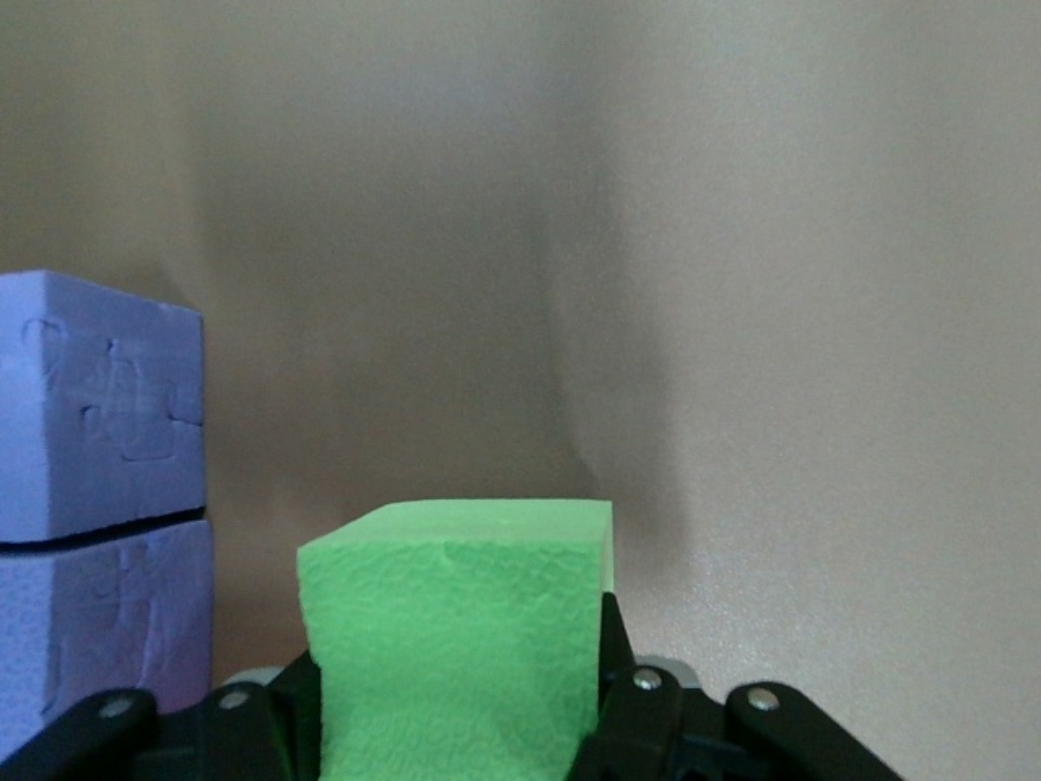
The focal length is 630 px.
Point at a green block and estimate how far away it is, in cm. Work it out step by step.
Location: (452, 610)
Edges: (309, 640), (597, 640)
Apparent size = 597 − 309 = 288 px
Physical size ≈ 5.4 cm
Depth = focal length × physical size ÷ apparent size = 630 × 5.4 ÷ 288 = 11.8 cm
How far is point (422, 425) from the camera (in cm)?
19.2
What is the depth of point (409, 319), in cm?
19.5
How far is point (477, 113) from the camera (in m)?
0.198
